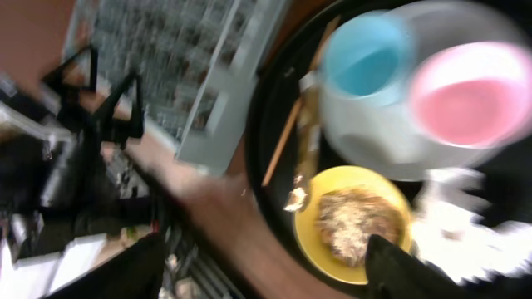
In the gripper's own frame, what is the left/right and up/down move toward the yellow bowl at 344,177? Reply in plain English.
The in-plane displacement from the gripper axis to the yellow bowl at 344,177 amounts to 9.0cm to the right and 8.4cm down.
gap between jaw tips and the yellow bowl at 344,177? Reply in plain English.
The straight-line distance between the gripper tips and the yellow bowl at 344,177 is 22.7cm.
